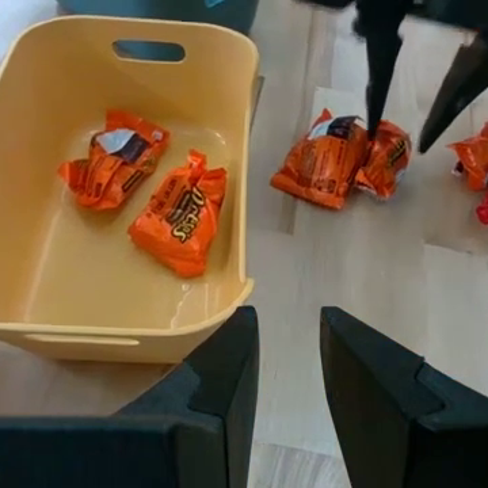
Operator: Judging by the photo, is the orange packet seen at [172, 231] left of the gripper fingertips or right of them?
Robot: Left
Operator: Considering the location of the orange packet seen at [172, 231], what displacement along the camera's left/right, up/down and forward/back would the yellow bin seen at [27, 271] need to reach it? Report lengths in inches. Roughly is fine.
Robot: Right 3 inches / up 1 inch / forward 0 inches
